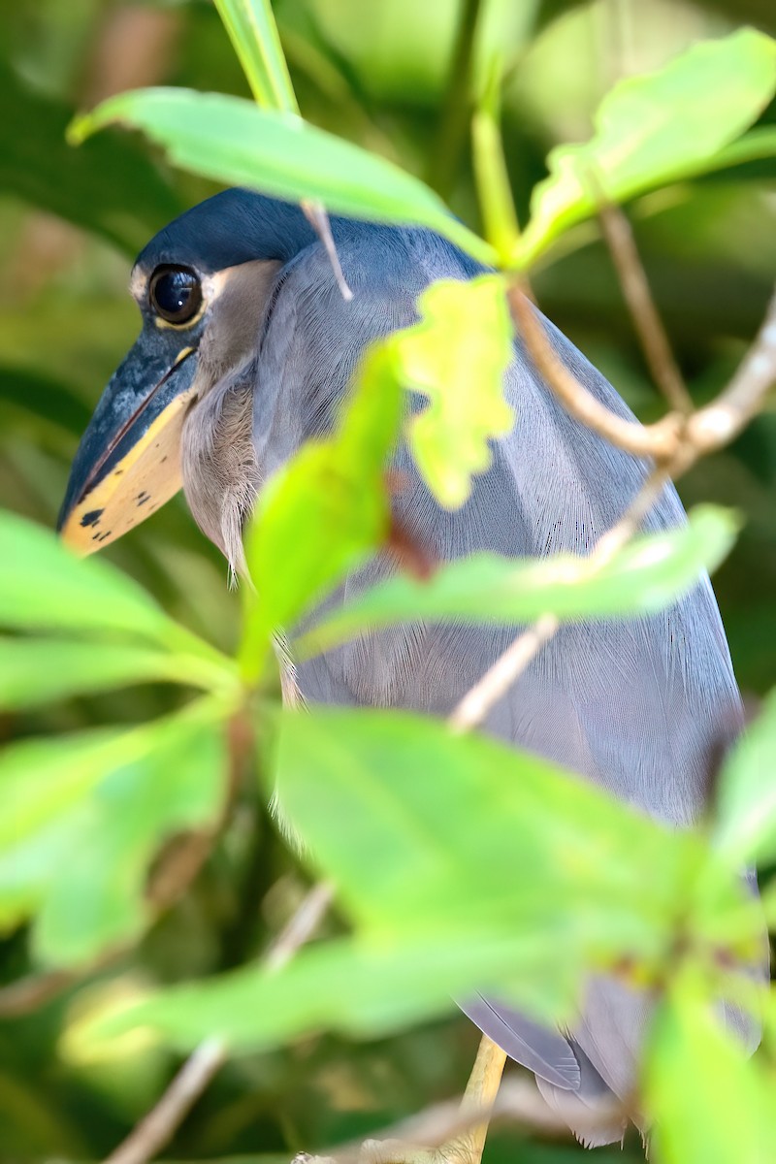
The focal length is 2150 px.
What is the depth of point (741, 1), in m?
0.74
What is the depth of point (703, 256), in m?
0.81
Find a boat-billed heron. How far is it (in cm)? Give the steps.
Location: (535, 497)
Edge pixels: (179, 217), (730, 1020)
Apparent span = √((730 - 179)² + (1020 - 217)²) = 974 px
True span ≈ 26.0 cm
Distance = focal length × true span / apparent span = 2150 × 26.0 / 974 = 57.4 cm
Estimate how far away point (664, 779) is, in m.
0.53
